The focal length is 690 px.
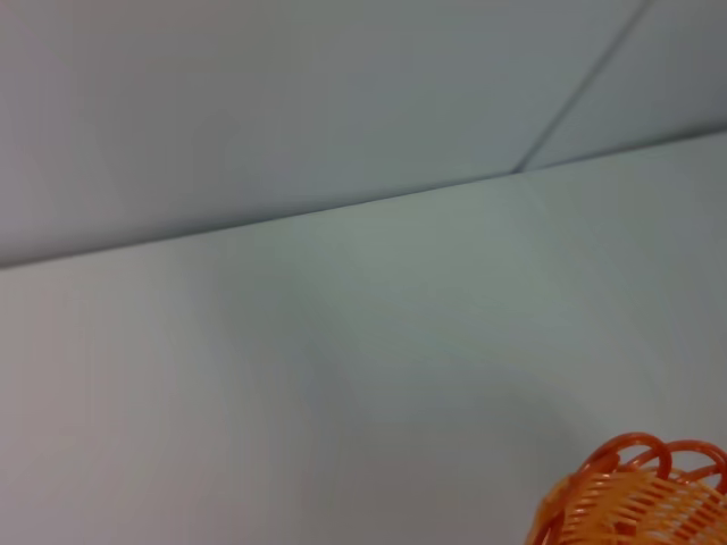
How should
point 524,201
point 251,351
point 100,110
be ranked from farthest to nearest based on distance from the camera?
point 524,201 → point 251,351 → point 100,110

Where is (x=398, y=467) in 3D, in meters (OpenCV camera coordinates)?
(0.022, 0.098, 0.355)

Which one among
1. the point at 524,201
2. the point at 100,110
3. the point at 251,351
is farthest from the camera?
the point at 524,201

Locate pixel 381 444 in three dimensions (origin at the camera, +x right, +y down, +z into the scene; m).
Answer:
(0.013, 0.088, 0.359)

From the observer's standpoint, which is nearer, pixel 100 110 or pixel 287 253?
pixel 100 110

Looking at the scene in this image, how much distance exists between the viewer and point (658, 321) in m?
0.508

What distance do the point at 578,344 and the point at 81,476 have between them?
31.4 cm

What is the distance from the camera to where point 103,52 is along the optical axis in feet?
0.875

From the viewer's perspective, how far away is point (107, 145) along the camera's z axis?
31.4cm

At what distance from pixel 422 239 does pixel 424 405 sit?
0.405ft

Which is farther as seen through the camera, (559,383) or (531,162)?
(531,162)

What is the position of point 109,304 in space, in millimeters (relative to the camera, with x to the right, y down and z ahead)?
(-122, 15, 346)

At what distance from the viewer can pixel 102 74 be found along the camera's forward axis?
0.276 meters

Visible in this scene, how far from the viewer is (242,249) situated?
39.6 centimetres

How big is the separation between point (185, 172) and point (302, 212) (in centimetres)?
10.1

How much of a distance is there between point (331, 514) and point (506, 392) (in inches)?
5.46

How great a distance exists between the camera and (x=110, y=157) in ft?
1.055

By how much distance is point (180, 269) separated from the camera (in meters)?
0.372

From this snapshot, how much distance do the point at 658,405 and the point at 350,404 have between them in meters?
0.222

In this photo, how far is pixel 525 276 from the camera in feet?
1.572

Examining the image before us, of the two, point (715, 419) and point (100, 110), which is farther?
point (715, 419)

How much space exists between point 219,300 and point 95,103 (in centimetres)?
12.3

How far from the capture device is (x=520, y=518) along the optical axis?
36.7cm
